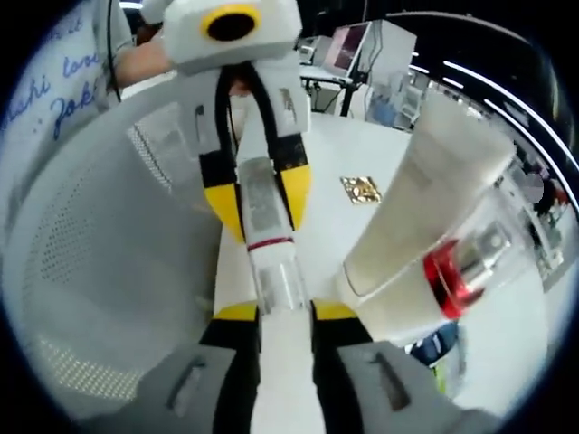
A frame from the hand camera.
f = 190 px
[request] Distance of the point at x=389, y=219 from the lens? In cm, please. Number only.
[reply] 10.5
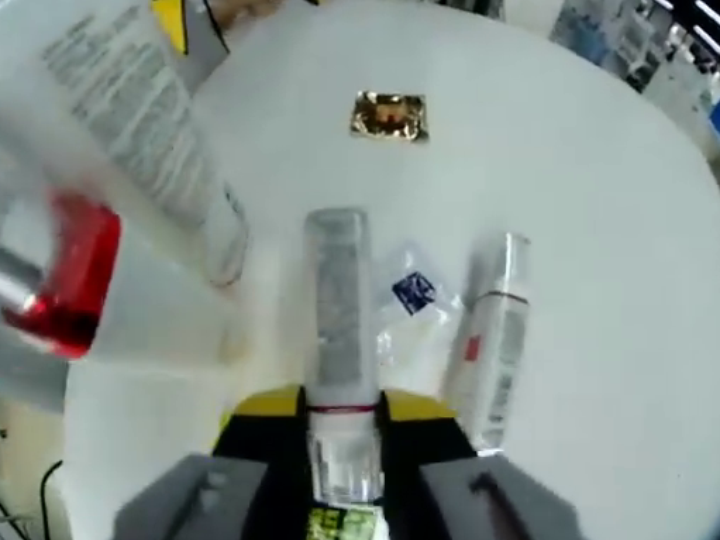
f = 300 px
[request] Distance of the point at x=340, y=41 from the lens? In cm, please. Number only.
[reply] 28.1
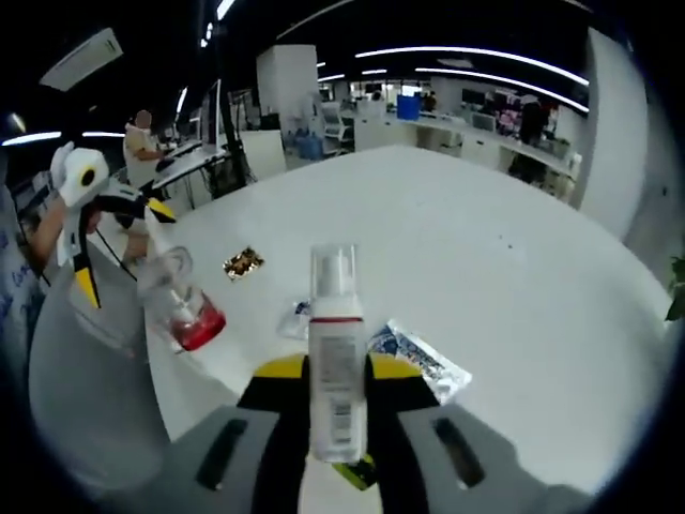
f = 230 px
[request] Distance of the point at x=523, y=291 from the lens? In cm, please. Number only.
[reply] 25.8
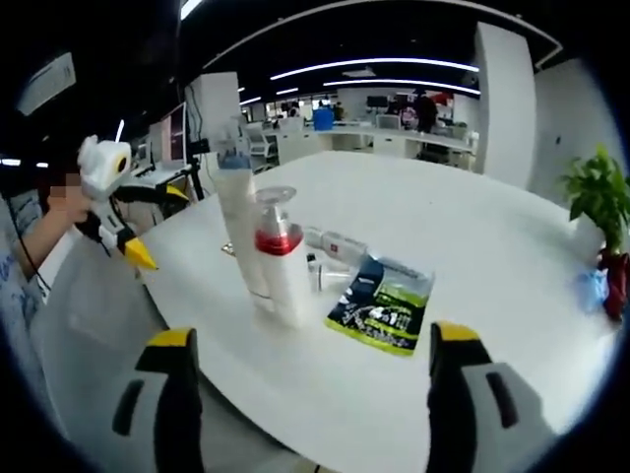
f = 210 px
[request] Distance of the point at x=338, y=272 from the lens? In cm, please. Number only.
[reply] 30.5
